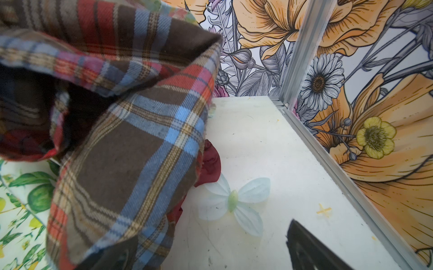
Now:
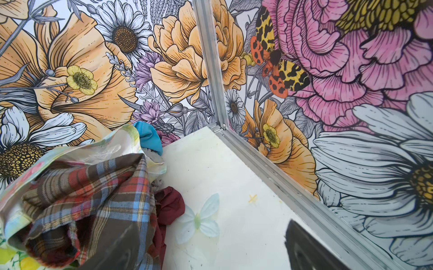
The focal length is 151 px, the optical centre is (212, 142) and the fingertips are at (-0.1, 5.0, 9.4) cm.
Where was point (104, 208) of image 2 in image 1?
[122, 104]
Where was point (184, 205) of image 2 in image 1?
[220, 173]
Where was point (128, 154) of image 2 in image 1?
[195, 26]
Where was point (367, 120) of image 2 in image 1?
out of view
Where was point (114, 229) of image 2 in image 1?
[125, 142]
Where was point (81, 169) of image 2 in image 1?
[105, 1]
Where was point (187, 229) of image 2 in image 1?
[215, 204]
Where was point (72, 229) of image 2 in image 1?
[59, 106]
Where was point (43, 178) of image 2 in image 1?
out of view
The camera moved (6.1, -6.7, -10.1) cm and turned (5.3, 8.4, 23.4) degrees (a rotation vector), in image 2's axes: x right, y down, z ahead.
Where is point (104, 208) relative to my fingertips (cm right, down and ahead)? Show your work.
Match in image 1: (122, 104)
Lens distortion: small, but non-square pixels can throw off triangulation
Depth ≈ 19.8 cm
Right of the camera ≈ -14.2 cm
Down from the camera ≈ 8.1 cm
From the fingertips = (right, down, depth) - fingertips = (-14.2, 8.1, 19.8) - (-0.1, 5.0, 9.4) = (-14.1, 3.1, 10.4) cm
Between the fingers? no
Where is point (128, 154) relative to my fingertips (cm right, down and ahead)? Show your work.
Match in image 1: (195, 26)
Lens distortion: small
Without the rotation = (195, 26) rotated by (-5.3, -8.4, -23.4) degrees = (132, 62)
Shift in y = 62 - 154 = -92 px
Pixels from centre = 62 - 142 = -80 px
Depth = (focal length * move down - pixels from centre * move ahead) / shift = (151 * (-6.7) - (-80) * (-10.1)) / (-92) = (-1011.7 - 808) / (-92) = -1819.7 / (-92) = 19.8 cm
Right of the camera = (x - centre x) * depth / focal length = (128 - 212) * 19.8 / 151 = -11.0 cm
Down from the camera = (y - centre y) * depth / focal length = (154 - 142) * 19.8 / 151 = 1.6 cm
From the fingertips = (right, down, depth) - fingertips = (-11.0, 1.6, 19.8) - (-0.1, 5.0, 9.4) = (-10.9, -3.4, 10.4) cm
Between the fingers? no
